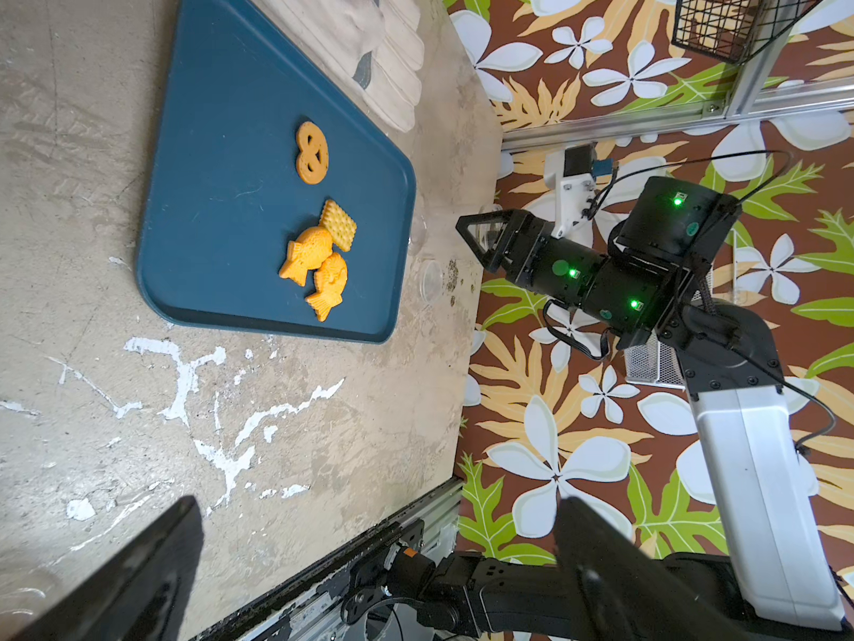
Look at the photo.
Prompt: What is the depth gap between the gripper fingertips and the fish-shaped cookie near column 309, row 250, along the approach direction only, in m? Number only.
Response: 0.253

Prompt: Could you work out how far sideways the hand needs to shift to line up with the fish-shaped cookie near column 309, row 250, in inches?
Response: 2.5 left

